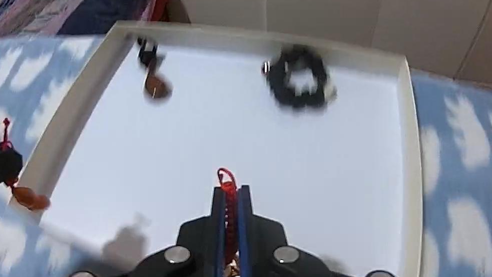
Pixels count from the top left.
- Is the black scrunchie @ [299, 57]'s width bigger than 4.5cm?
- yes
